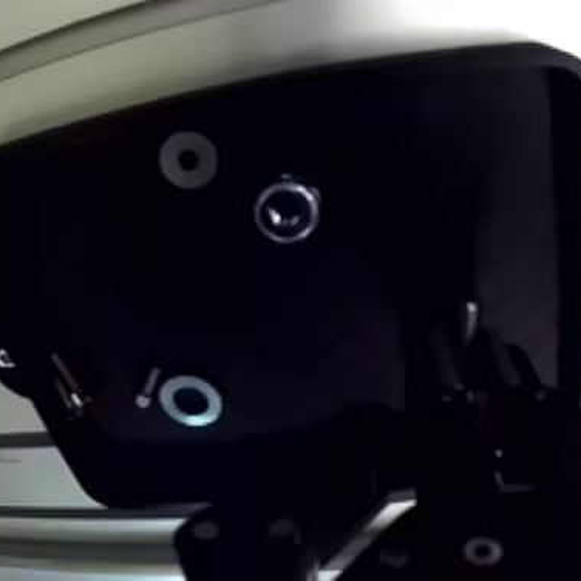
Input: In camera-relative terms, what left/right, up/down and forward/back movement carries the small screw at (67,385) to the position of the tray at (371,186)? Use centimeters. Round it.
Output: 11 to the right / 6 up / 3 back
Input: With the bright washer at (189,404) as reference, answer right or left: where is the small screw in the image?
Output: left
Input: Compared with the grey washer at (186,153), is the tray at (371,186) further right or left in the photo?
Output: right
